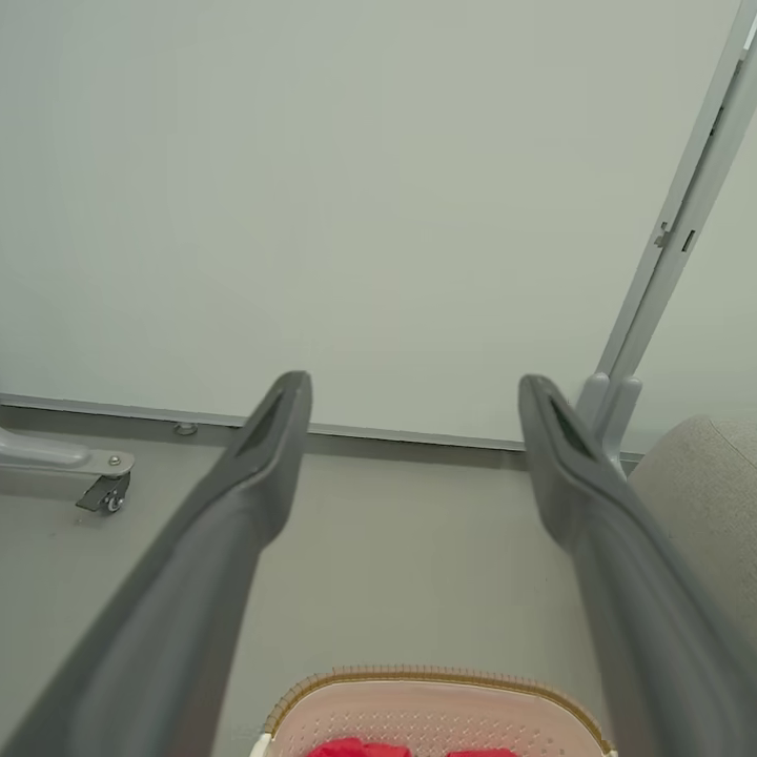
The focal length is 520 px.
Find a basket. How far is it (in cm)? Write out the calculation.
Location: (438, 711)
Edges: (272, 711), (586, 711)
Apparent span = 586 - 272 = 314 px
Physical span ~ 27.0 cm
Depth = focal length * physical span / apparent span = 520 * 27.0 / 314 = 44.7 cm
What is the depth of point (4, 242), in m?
0.666
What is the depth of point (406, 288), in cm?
77.2
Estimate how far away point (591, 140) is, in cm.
70.0
